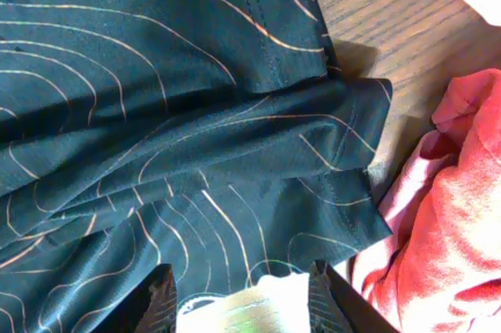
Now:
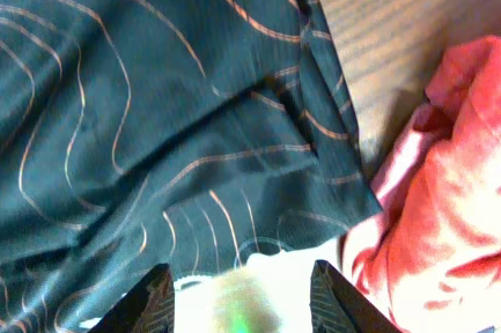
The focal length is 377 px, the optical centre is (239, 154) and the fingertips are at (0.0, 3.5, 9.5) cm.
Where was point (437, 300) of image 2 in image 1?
[447, 322]
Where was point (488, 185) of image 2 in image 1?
[495, 211]
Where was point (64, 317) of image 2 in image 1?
out of view
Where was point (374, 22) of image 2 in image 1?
[381, 54]
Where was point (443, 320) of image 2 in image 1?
out of view
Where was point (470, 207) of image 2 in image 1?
[477, 232]
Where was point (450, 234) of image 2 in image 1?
[458, 258]
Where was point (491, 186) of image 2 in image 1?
[497, 212]
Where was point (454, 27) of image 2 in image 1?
[458, 57]
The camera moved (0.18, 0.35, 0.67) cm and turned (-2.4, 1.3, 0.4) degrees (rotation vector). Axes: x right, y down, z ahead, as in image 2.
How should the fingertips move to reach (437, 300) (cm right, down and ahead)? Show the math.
Match in image 1: (447, 322)
Lens distortion: small
Without the rotation = (447, 322) rotated by (2.4, -1.3, -0.4) degrees = (434, 300)
Shift in x = 434 - 437 = -3 px, too small to triangulate
Estimated depth ~ 19.0 cm
Right of the camera = (x - centre x) * depth / focal length = (437 - 239) * 19.0 / 377 = 10.0 cm
Down from the camera = (y - centre y) * depth / focal length = (300 - 154) * 19.0 / 377 = 7.4 cm
From the fingertips = (right, down, depth) - fingertips = (10.0, 7.4, 19.0) - (0.0, 3.5, 9.5) = (10.0, 3.9, 9.5) cm
Is that point where the fingertips would close? no
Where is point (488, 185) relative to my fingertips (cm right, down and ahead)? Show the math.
Match in image 1: (495, 211)
Lens distortion: small
Without the rotation = (495, 211) rotated by (2.4, -1.3, -0.4) degrees = (482, 192)
Shift in y = 192 - 185 = 7 px, too small to triangulate
Estimated depth ~ 14.3 cm
Right of the camera ~ 9.6 cm
Down from the camera ~ 1.2 cm
From the fingertips = (right, down, depth) - fingertips = (9.6, 1.2, 14.3) - (0.0, 3.5, 9.5) = (9.6, -2.3, 4.8) cm
Is that point where the fingertips would close? no
